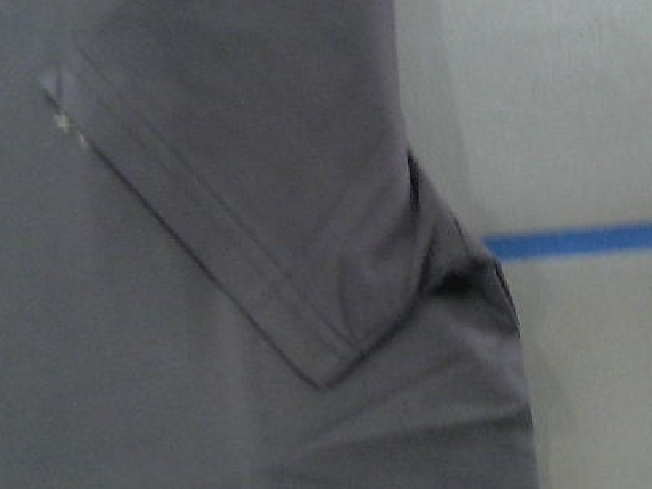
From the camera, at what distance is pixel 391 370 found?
0.889 feet

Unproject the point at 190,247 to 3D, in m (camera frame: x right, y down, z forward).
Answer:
(-0.053, 0.001, 0.291)

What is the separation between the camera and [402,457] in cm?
27.0

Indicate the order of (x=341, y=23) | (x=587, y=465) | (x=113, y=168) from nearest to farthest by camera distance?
1. (x=587, y=465)
2. (x=341, y=23)
3. (x=113, y=168)

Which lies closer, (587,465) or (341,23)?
(587,465)

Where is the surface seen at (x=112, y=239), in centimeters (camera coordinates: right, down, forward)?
(-8.6, -0.2, 30.1)

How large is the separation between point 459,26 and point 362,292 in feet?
0.346

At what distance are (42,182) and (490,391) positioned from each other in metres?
0.199

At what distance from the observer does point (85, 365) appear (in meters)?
0.300

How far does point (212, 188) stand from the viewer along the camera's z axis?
0.291 meters

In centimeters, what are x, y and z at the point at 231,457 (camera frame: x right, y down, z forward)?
(-3.6, 8.3, 28.3)

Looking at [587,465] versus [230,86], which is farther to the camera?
[230,86]

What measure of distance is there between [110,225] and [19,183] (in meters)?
0.046

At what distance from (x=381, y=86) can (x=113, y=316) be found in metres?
0.139

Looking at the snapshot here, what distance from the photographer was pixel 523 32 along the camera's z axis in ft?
0.888

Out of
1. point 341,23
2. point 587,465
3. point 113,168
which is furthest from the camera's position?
point 113,168

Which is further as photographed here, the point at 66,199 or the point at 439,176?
the point at 66,199

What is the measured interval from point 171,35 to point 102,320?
11.8 cm

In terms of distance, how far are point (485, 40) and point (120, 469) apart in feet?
0.716

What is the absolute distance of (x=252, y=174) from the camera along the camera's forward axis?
0.286 m

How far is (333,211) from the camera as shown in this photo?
275mm

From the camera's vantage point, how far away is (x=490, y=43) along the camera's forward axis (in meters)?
0.273

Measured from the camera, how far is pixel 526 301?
0.869ft
